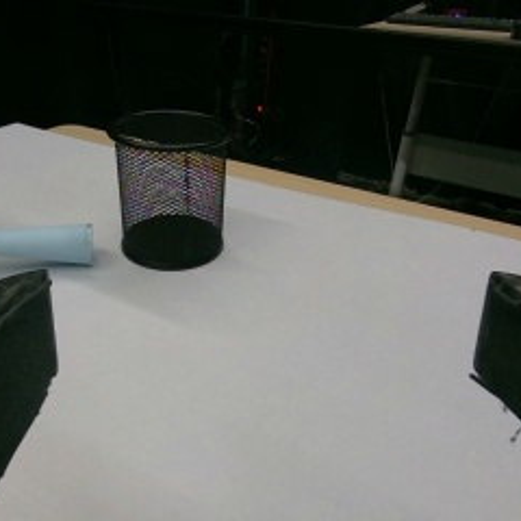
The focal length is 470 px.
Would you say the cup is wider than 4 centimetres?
yes

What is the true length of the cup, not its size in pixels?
roughly 12.4 centimetres

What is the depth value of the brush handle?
roughly 33.9 centimetres

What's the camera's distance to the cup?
roughly 33.9 centimetres

